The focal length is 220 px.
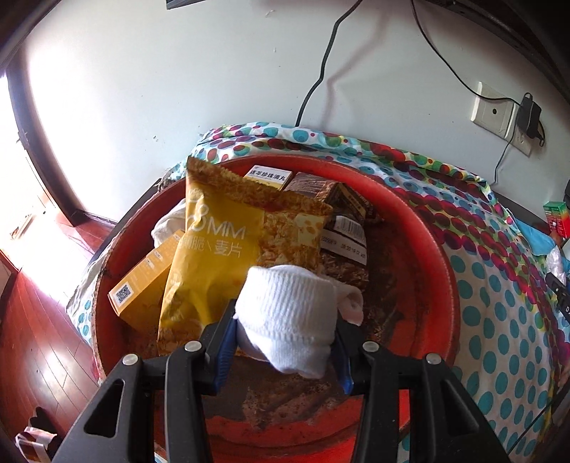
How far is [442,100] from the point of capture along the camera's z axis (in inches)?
9.16

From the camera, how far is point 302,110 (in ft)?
1.080

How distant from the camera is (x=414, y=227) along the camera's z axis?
193mm

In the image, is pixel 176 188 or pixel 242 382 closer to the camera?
pixel 242 382

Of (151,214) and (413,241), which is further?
(151,214)

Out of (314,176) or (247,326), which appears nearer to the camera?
(247,326)

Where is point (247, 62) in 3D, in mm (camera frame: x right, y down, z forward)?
(-63, -342, 297)

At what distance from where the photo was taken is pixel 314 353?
79mm

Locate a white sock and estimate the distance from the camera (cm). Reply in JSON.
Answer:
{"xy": [289, 317], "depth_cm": 7.9}

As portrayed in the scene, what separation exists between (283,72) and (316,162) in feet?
0.703

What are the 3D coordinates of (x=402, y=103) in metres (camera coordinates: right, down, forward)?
(0.208, -0.245, 0.272)

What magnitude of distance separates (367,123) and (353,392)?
403 mm

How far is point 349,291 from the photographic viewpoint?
15.8cm

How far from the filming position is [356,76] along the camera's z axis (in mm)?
268

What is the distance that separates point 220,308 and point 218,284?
0.015m

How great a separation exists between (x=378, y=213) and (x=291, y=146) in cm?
18.4

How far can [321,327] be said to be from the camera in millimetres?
82

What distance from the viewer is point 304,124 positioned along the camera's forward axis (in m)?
0.372
